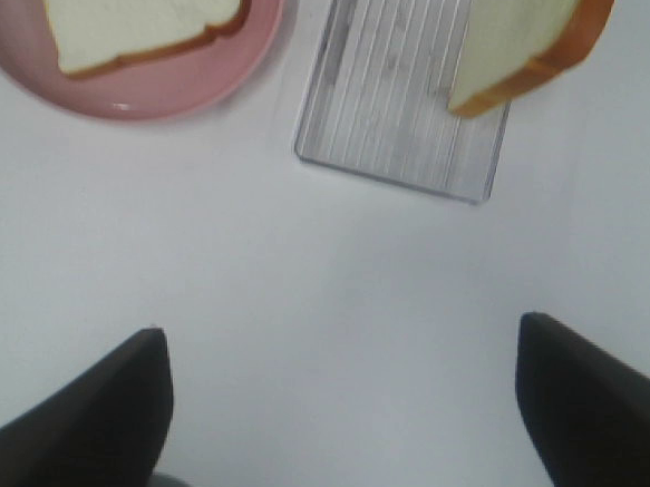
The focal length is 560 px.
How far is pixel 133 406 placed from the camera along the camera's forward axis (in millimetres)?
101

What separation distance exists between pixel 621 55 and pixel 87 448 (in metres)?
0.47

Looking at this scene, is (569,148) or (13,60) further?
(569,148)

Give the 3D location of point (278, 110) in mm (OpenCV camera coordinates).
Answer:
(-34, -95, 396)

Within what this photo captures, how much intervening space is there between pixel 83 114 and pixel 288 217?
0.495ft

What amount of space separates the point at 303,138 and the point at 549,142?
186 millimetres

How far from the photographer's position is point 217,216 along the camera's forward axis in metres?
0.39

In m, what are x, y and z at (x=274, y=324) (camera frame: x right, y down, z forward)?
(-0.035, 0.056, 0.392)

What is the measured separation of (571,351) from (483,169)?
33.0 cm

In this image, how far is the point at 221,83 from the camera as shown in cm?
38.7

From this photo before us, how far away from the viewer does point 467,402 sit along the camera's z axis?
0.41m

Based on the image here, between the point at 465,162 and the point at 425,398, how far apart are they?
6.84 inches

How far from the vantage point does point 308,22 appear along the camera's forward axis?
0.40 metres

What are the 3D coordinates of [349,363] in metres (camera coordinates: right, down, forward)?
(0.017, 0.084, 0.397)

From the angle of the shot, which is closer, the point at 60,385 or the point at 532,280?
the point at 60,385

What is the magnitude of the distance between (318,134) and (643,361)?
29.6 cm

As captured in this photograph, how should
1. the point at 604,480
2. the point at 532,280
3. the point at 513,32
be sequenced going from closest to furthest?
the point at 604,480 < the point at 513,32 < the point at 532,280

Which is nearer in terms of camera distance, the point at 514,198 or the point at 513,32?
the point at 513,32

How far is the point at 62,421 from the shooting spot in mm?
84

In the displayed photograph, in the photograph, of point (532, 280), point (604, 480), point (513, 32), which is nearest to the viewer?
point (604, 480)

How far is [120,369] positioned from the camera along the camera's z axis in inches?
3.87

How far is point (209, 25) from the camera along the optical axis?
0.37 metres

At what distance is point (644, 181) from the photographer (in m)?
0.42
